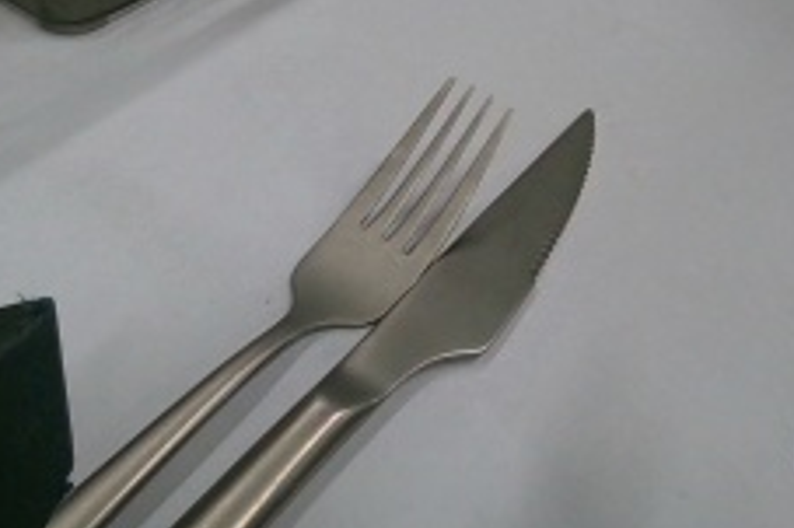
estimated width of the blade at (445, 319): 1.9 cm.
